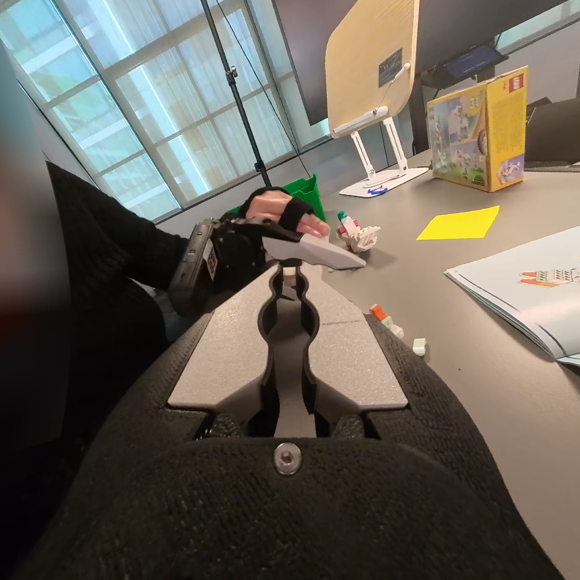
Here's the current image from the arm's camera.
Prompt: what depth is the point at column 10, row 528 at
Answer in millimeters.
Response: Somewhere near 202 mm.

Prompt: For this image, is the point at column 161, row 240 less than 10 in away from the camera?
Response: no

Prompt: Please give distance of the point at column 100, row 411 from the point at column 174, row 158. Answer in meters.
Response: I'd say 3.121 m.

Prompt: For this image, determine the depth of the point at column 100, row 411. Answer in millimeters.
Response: It's roughly 265 mm from the lens.

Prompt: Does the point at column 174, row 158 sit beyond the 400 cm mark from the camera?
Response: no

